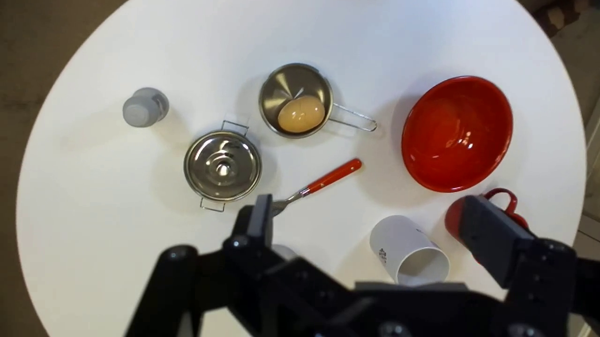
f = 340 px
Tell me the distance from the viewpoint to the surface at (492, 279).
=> 60.6 centimeters
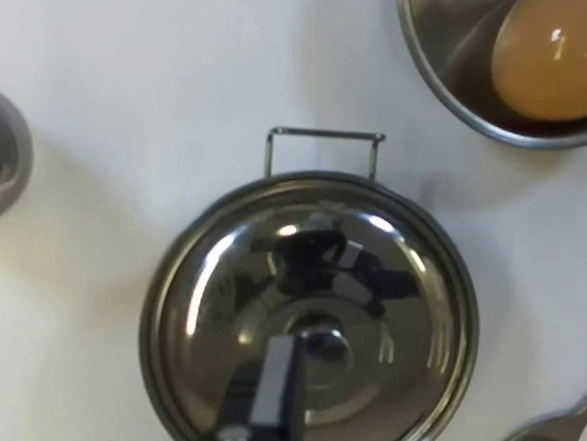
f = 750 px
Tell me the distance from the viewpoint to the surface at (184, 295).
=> 21.9 centimeters
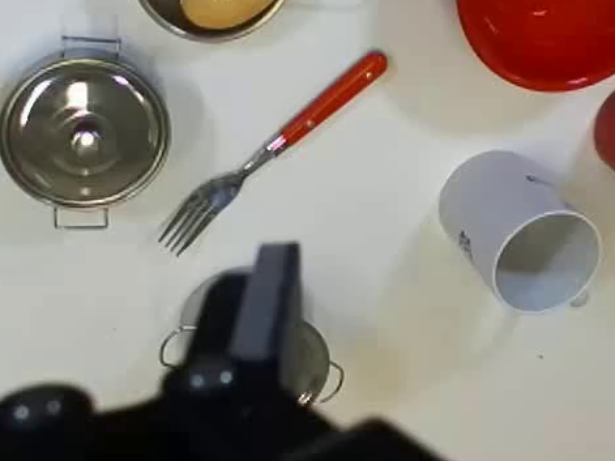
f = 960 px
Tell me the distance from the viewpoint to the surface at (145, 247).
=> 65.5 centimeters
